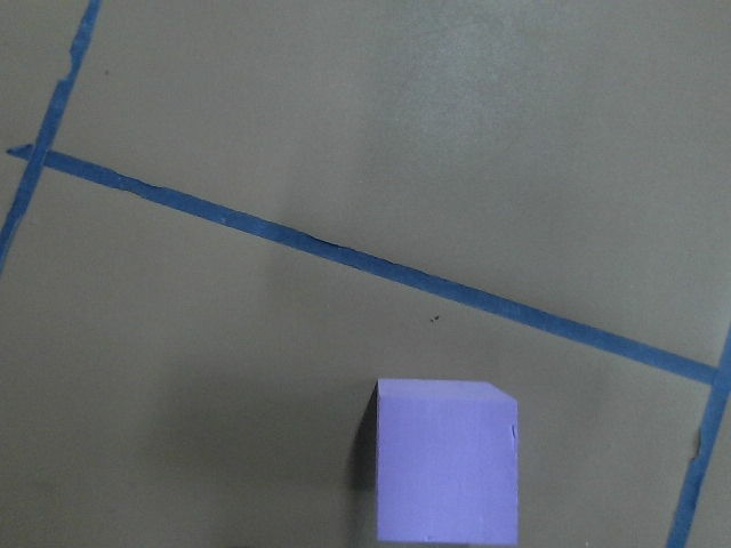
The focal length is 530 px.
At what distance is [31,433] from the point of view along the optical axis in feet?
0.944

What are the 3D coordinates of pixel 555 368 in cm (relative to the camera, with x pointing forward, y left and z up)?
(28.5, -10.2, -5.2)

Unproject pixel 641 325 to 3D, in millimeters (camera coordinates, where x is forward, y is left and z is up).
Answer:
(286, -149, -29)

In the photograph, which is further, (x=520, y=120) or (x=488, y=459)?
(x=520, y=120)

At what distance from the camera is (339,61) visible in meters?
0.298

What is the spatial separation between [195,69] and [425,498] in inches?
10.03

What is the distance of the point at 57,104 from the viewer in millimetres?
299

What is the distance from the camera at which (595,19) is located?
0.297m

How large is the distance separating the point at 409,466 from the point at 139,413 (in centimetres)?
15.6

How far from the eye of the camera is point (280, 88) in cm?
29.8

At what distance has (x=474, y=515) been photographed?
219 millimetres

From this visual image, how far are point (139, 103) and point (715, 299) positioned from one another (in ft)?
1.104

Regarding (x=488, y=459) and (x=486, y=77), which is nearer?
(x=488, y=459)

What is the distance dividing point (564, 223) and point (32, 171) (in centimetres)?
29.9

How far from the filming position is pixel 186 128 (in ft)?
0.974

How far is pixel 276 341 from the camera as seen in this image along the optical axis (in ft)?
0.947

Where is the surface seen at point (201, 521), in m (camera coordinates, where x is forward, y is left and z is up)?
(0.283, 0.089, -0.134)

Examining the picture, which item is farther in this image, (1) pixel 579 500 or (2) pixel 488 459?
(1) pixel 579 500

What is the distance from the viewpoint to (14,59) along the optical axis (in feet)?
0.989

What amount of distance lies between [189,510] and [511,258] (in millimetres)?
221

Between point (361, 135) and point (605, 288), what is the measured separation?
158mm
